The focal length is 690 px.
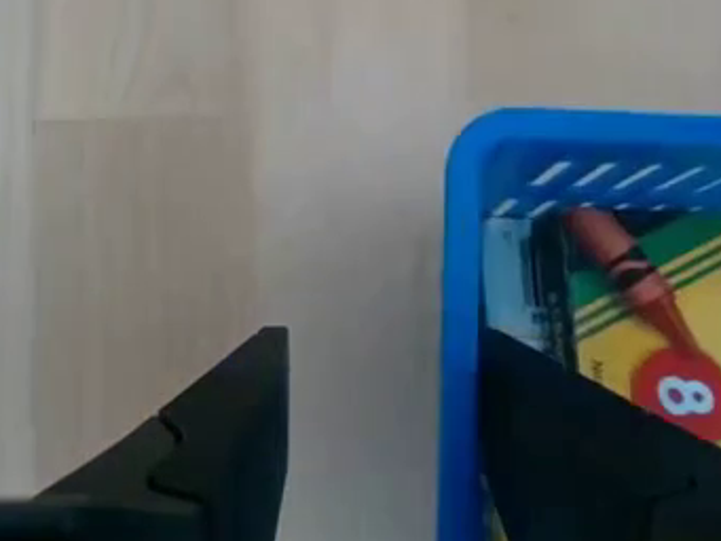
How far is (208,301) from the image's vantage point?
14.7 centimetres

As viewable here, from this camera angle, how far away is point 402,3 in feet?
0.49

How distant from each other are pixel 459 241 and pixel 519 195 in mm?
30

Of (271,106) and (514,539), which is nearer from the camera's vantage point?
(514,539)

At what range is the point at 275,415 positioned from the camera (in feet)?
0.29

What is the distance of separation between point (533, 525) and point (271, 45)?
10.9cm

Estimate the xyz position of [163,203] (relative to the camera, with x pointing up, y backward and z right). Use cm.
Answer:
(1.4, -14.6, -4.3)

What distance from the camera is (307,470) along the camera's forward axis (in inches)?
5.89

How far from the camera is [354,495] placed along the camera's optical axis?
15.1 centimetres

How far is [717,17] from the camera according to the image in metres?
0.16

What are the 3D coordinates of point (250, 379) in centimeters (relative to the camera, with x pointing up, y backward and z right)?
(-1.3, -8.4, -1.4)

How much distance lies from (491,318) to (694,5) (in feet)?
0.30

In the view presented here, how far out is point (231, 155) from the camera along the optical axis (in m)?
0.15

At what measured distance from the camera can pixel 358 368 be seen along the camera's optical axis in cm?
15.0

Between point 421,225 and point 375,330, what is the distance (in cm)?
2.5

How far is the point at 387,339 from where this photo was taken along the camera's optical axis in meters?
0.15

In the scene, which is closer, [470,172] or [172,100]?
[470,172]

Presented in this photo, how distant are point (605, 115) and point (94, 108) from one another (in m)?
0.10

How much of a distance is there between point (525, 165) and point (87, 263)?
9.4cm

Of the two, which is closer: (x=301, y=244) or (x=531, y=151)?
(x=531, y=151)

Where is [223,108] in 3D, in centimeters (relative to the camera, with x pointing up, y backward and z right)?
(3.5, -14.7, -3.0)
